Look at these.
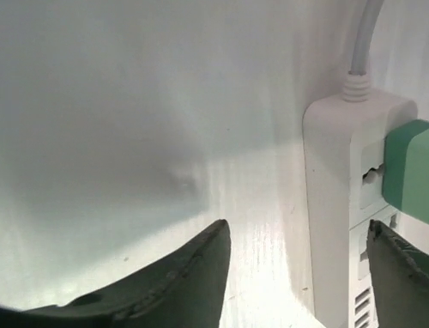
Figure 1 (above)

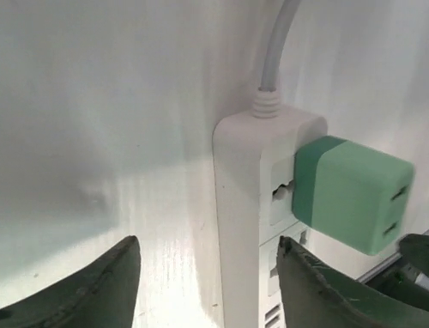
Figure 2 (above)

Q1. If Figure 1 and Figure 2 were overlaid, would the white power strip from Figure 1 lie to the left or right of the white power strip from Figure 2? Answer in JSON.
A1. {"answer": "right"}

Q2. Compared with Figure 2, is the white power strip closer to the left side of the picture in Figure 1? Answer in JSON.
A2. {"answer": "no"}

